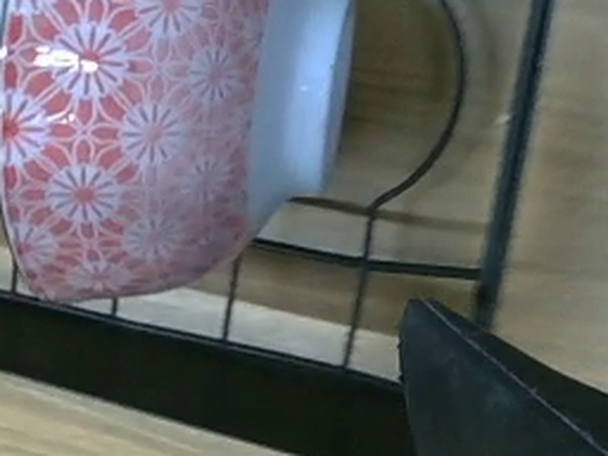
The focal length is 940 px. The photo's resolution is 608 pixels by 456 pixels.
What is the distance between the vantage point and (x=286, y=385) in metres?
0.251

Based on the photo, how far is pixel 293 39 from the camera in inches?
7.36

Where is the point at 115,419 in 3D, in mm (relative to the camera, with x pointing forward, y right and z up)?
(313, -64, -65)

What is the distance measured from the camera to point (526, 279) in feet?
0.876

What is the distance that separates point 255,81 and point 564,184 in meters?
0.113

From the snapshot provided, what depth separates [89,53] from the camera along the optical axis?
0.532 feet

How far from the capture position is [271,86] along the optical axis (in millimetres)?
183

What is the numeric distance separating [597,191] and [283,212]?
8.6 centimetres

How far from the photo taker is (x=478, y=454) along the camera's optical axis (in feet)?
0.385

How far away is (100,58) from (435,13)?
4.89 inches

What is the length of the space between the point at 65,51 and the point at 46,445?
0.200 m

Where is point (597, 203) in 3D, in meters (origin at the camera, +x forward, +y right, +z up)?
(0.259, 0.076, 0.007)

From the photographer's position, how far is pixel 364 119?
0.271 metres

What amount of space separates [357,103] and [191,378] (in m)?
0.091

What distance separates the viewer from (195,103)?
170 mm

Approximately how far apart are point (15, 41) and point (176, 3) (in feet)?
0.098

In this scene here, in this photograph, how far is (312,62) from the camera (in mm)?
189

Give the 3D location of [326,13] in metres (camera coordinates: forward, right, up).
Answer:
(0.192, 0.004, 0.044)
